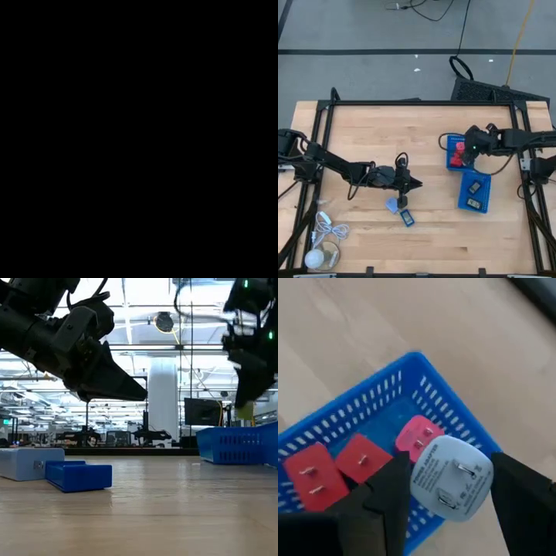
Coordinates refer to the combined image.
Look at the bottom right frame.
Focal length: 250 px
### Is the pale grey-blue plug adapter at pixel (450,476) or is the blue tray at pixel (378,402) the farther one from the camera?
the blue tray

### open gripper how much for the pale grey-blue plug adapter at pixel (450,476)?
about 1.2 inches

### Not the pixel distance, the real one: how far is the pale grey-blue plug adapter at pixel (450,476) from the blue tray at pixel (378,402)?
about 5.3 inches

